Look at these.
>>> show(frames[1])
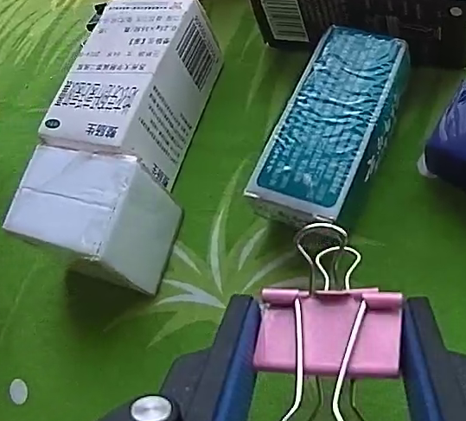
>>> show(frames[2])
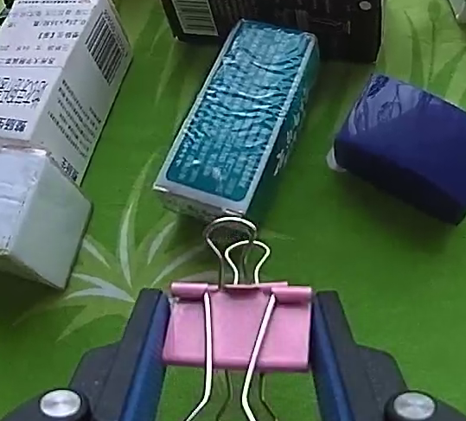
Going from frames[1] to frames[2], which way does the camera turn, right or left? Right
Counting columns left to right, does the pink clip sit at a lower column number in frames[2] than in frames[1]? Yes
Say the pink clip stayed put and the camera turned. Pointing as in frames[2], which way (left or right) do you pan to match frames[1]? Left
